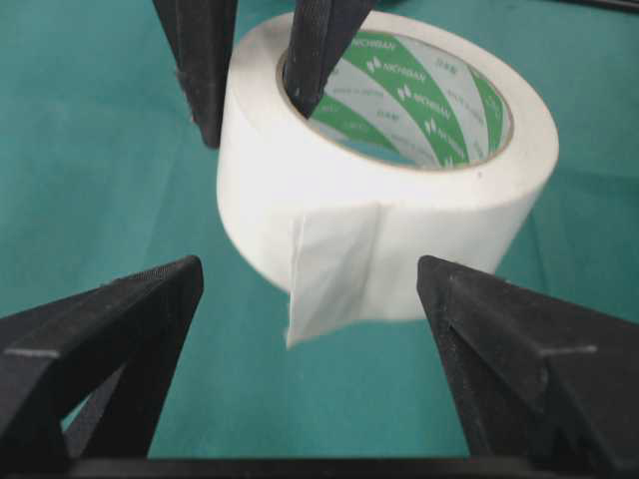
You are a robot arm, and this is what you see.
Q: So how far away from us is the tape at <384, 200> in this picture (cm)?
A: It's about 12.7 cm away.
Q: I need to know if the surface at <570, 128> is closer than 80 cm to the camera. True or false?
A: true
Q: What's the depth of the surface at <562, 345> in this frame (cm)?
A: It's roughly 9.0 cm from the lens.
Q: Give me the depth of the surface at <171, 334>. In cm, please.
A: Somewhere near 13.7 cm.
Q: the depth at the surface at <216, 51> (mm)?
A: Around 139 mm.
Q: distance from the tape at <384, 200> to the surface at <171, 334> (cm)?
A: Roughly 5.3 cm in a straight line.
